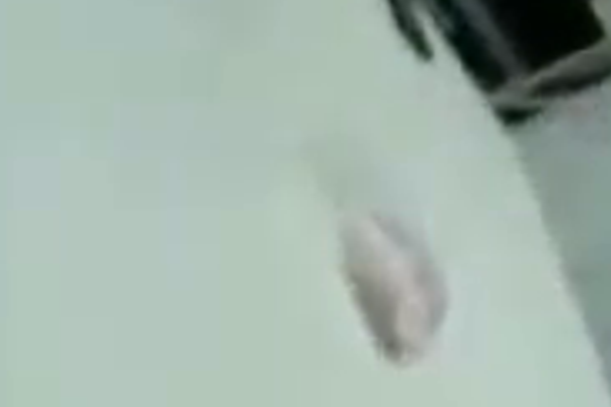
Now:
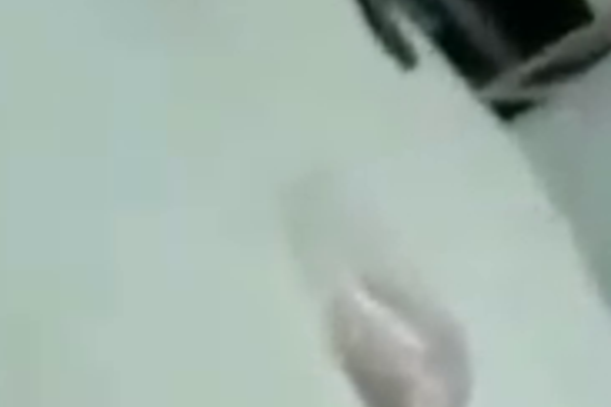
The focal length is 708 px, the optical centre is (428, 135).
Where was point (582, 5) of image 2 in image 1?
[596, 23]
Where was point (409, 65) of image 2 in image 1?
[425, 57]
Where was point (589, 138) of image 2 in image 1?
[585, 153]
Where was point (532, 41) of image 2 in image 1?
[543, 54]
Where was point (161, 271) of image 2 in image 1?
[228, 176]
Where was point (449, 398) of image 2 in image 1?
[427, 321]
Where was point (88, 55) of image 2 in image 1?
[184, 8]
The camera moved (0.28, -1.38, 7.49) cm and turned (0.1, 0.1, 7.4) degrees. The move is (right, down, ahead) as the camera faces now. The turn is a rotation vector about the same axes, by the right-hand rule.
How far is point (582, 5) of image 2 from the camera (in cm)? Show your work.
In image 1: (596, 23)
Lens distortion: small
Corrected for the turn = (596, 23) rotated by (-0.1, -0.1, -7.4) degrees = (579, 4)
Disparity in x = 579 − 582 = -3 px, too small to triangulate
Depth ≈ 291.0 cm
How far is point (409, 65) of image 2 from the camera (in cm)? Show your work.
In image 1: (425, 57)
Lens distortion: small
Corrected for the turn = (425, 57) rotated by (-0.1, -0.1, -7.4) degrees = (414, 59)
Disparity in y = 59 − 65 = -6 px, too small to triangulate
Depth ≈ 70.9 cm
